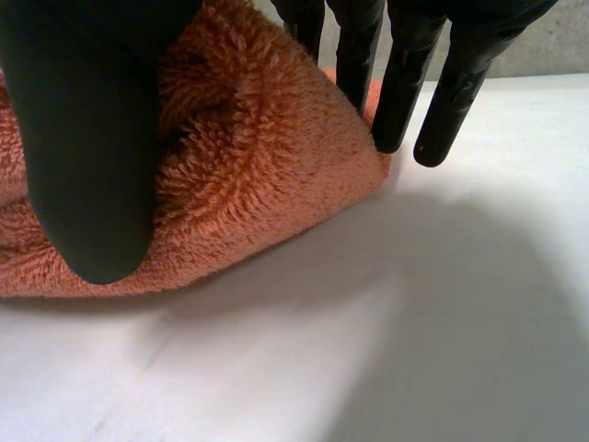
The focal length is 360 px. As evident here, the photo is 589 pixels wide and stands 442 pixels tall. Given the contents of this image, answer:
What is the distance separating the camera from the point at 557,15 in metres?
0.48

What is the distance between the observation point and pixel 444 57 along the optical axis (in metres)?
0.57

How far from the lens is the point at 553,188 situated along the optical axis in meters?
0.16

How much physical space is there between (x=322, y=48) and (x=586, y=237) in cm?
65.2

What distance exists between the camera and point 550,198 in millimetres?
156

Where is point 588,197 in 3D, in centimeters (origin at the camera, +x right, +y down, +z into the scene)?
(12.6, -0.9, 15.2)

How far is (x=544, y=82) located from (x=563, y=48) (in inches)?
4.03

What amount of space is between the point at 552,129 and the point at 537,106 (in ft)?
0.28

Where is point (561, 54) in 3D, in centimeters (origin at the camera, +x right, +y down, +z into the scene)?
(37.5, -22.6, 49.7)

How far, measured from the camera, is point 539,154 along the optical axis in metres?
0.20

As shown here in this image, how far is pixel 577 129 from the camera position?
0.23m

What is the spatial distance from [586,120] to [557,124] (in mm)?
25

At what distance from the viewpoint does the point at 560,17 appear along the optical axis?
0.48 meters

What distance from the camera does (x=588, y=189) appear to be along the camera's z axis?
158mm
